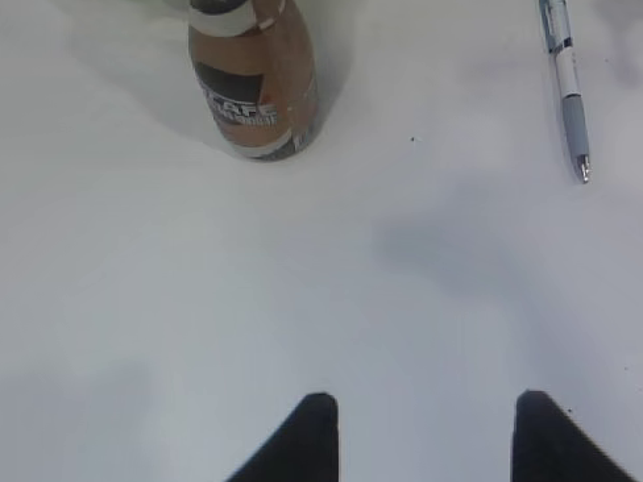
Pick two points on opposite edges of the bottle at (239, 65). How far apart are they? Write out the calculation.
True size ≈ 5.5 cm
Opposite edges: (195, 71), (312, 57)
Apparent size = √((312 − 195)² + (71 − 57)²) = 118 px
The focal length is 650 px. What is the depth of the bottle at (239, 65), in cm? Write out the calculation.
Distance = focal length × true size ÷ apparent size = 650 × 5.5 ÷ 118 = 30.3 cm
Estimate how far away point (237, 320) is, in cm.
34.6
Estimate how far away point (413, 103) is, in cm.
39.3
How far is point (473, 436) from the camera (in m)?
0.34
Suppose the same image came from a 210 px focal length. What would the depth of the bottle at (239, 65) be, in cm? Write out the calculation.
Distance = focal length × true size ÷ apparent size = 210 × 5.5 ÷ 118 = 9.8 cm
